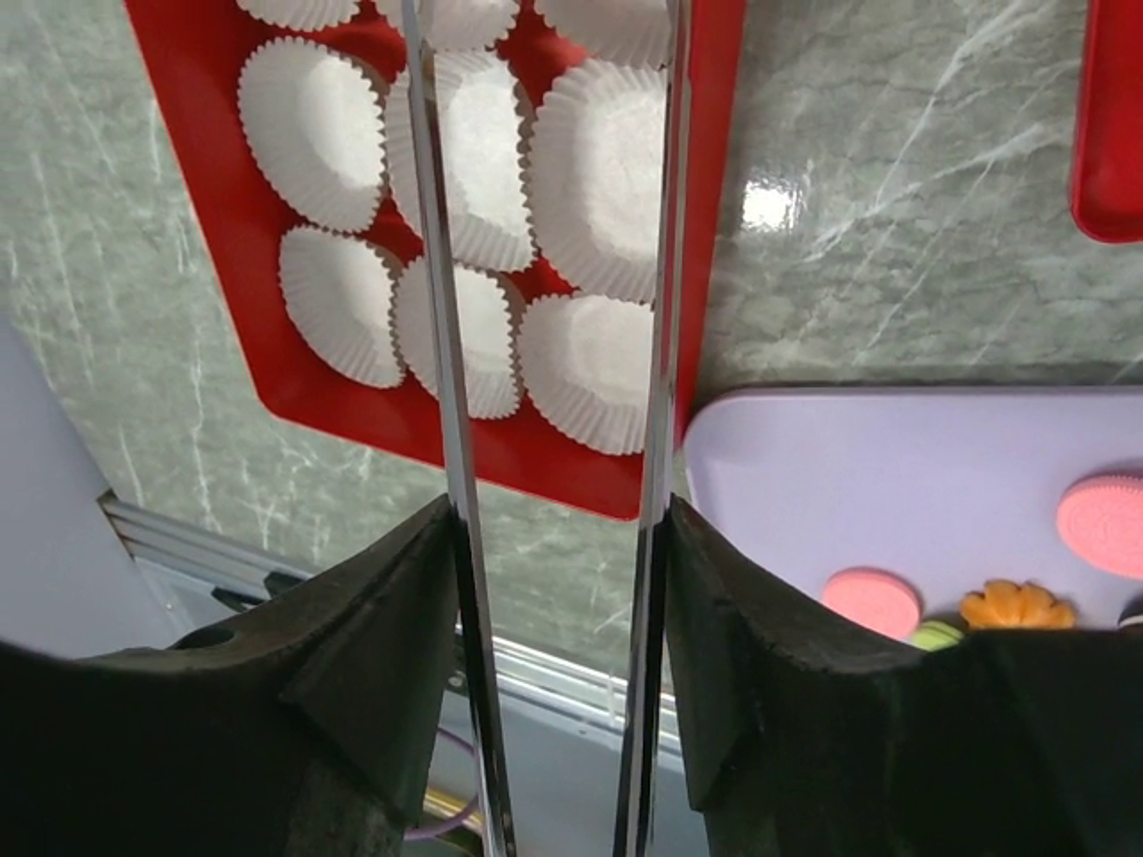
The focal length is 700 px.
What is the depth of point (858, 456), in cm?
29.7
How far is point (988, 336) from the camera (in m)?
0.25
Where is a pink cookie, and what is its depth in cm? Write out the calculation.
Location: (876, 599)
Opposite edges: (833, 578), (917, 620)
Span in the image = sqrt((917 - 833)^2 + (620 - 578)^2) = 94 px
Physical span: about 4.3 cm
Depth = focal length * physical span / span in the image = 700 * 4.3 / 94 = 32.0 cm
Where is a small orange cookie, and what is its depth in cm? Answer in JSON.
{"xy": [1006, 606], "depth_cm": 29.9}
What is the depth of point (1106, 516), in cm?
25.8
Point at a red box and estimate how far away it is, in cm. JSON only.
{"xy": [197, 43], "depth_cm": 26.1}
